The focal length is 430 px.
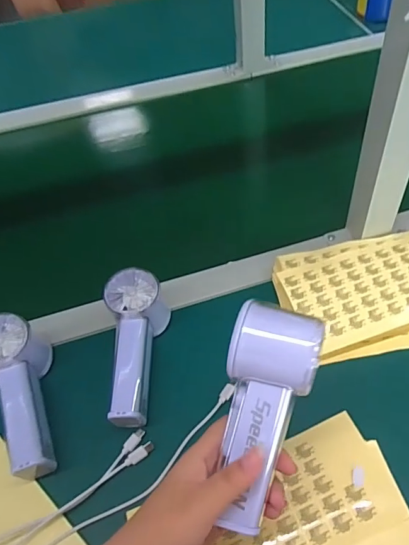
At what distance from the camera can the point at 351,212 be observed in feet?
1.67

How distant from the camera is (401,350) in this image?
0.42m

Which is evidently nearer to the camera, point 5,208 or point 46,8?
point 46,8

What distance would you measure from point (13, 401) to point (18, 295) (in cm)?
106.3

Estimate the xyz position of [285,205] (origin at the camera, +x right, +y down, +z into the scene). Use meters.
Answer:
(0.197, -0.154, 1.032)

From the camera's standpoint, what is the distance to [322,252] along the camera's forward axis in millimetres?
482

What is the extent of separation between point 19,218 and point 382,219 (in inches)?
42.65

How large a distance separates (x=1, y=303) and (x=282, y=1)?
1080mm

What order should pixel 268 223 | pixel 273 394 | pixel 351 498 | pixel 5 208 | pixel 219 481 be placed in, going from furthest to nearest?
pixel 5 208 → pixel 268 223 → pixel 351 498 → pixel 273 394 → pixel 219 481

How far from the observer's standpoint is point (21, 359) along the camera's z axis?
40.9 cm

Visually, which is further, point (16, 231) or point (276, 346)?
point (16, 231)

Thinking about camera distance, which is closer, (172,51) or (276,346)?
(276,346)

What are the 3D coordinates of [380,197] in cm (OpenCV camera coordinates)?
(19.1, -7.9, 45.8)

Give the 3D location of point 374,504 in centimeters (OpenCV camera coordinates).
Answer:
(14.3, 19.6, 32.3)

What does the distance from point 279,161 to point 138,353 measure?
0.66 meters

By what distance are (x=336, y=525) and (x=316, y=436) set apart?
78 mm

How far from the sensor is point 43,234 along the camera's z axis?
1377 mm

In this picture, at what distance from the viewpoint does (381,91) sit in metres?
0.40

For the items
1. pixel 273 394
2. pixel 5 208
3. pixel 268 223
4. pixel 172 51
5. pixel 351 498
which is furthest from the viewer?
pixel 5 208

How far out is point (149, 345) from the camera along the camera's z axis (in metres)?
0.43

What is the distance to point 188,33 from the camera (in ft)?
3.22

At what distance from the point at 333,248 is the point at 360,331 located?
110mm

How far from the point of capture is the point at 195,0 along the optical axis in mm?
965
